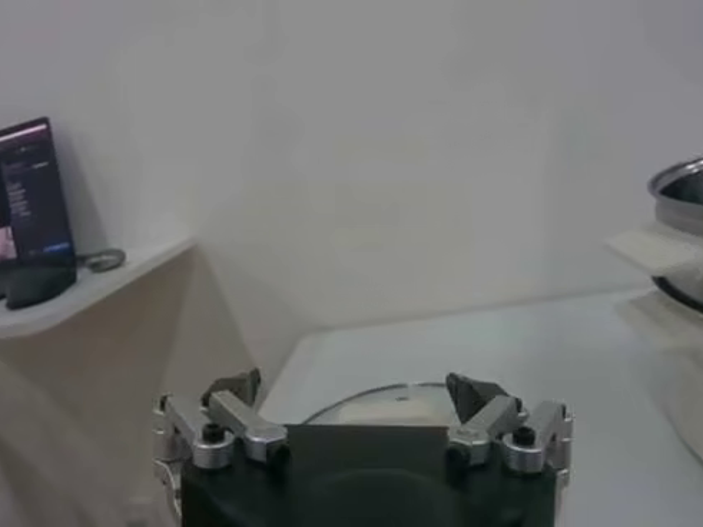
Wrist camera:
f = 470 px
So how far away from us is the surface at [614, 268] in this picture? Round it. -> about 69 cm
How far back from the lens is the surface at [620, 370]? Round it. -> about 51 cm
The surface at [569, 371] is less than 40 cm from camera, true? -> no
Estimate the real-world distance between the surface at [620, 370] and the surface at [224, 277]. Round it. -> about 60 cm
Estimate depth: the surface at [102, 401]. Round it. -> about 95 cm
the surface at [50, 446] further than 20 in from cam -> yes
